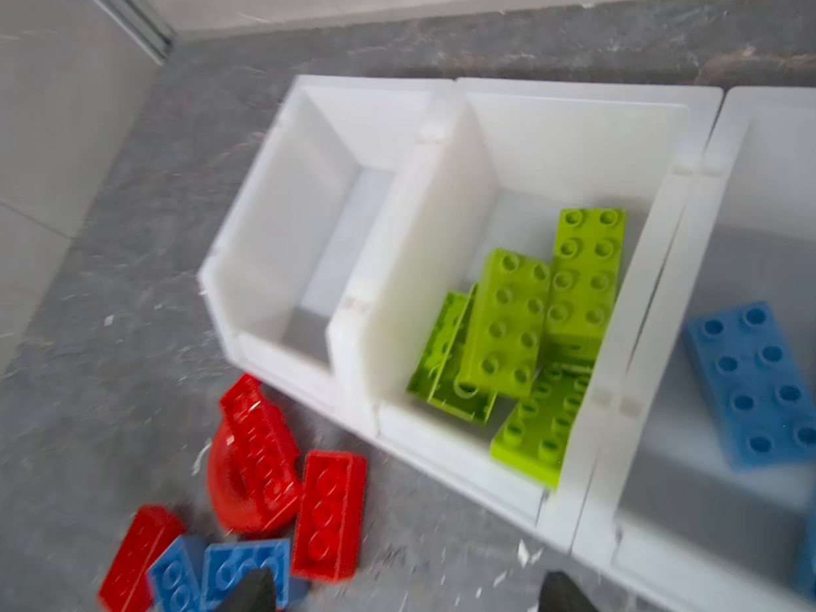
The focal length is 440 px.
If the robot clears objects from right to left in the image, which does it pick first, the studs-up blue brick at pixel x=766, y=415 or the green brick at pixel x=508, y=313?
The studs-up blue brick.
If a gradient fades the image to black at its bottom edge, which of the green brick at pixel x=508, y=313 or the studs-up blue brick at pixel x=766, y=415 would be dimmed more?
The studs-up blue brick.
